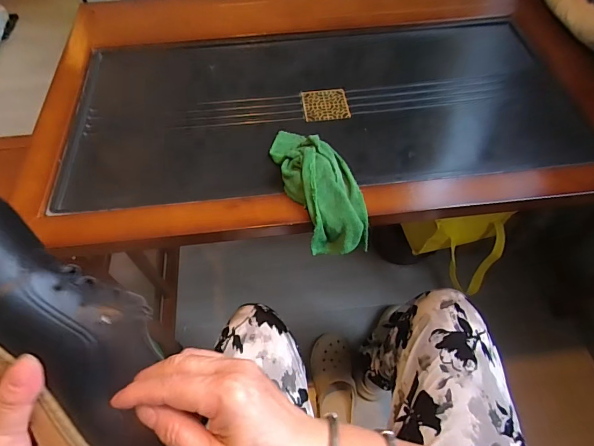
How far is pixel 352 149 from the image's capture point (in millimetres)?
515

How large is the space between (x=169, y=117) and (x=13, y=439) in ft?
1.406

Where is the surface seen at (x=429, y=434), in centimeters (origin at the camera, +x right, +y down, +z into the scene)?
(15.4, 24.6, 43.5)

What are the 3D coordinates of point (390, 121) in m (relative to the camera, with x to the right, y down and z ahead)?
(0.134, -0.145, 0.536)

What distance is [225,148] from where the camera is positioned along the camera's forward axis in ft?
1.741

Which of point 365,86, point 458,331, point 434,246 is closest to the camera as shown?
point 458,331

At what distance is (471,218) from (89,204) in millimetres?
674

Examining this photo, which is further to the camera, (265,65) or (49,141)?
(265,65)

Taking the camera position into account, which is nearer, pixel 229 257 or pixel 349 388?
pixel 349 388

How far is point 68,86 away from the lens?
21.97 inches

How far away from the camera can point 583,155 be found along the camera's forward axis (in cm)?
50.2

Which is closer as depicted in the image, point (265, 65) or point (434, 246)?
point (265, 65)

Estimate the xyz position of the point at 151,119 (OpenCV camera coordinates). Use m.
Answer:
(-0.212, -0.151, 0.546)

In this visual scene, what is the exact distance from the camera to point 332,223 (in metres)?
0.441

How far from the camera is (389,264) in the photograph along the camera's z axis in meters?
1.001

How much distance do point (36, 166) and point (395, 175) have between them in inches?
18.02

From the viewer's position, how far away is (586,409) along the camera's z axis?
2.733ft

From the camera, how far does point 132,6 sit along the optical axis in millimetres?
666

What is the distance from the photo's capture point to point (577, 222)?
759mm

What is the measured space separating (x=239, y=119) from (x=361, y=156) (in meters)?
0.190

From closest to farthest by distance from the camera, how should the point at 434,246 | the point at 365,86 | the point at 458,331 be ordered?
1. the point at 458,331
2. the point at 365,86
3. the point at 434,246

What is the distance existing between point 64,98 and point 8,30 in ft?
4.031

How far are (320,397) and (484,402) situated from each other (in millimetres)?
468
